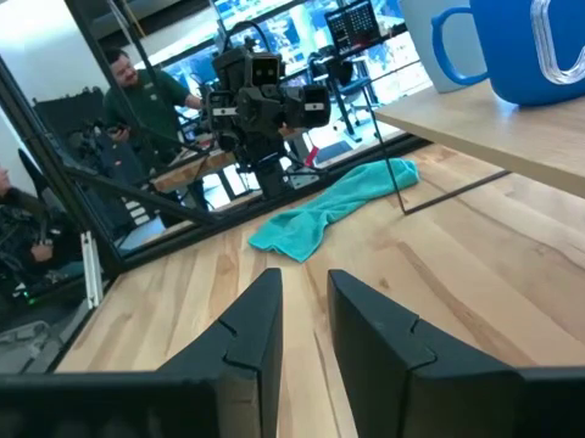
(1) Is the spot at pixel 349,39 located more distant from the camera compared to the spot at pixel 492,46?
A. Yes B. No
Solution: A
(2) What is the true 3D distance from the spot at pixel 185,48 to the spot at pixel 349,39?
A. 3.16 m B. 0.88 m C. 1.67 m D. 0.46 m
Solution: C
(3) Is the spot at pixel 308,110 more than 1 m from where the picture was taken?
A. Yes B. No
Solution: B
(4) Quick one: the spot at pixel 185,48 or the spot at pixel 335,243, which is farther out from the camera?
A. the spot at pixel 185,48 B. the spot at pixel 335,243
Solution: A
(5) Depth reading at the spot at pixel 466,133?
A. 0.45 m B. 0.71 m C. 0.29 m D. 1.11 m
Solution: C
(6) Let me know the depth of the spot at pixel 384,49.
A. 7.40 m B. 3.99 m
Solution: B
